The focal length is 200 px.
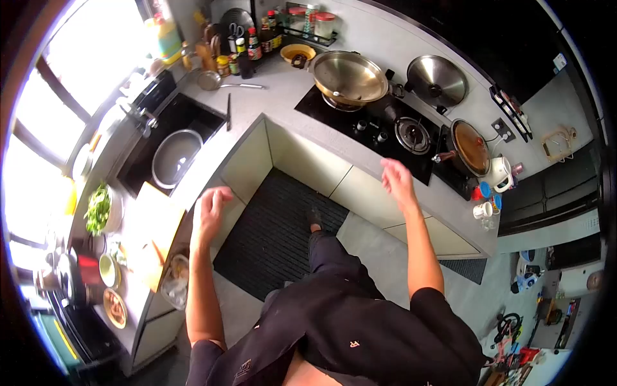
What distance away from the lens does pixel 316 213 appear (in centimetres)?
146.7

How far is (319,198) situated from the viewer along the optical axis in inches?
59.75

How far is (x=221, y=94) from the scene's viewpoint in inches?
33.86

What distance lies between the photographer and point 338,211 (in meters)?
1.538

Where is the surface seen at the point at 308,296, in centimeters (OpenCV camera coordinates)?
(-0.5, 20.8, 37.0)

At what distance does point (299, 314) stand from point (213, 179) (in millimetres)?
677

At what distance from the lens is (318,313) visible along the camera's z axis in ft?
0.964

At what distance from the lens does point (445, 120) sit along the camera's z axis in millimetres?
920

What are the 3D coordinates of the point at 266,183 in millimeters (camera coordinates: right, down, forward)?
(-341, -89, 1505)

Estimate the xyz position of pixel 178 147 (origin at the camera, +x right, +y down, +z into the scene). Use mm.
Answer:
(-747, -270, 914)

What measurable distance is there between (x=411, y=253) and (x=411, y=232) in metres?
0.054

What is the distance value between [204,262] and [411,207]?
48.4 centimetres

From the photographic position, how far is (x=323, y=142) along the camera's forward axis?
0.824 meters

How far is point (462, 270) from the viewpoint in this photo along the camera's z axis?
1.593 metres

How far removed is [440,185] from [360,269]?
612 mm

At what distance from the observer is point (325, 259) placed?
0.724 metres
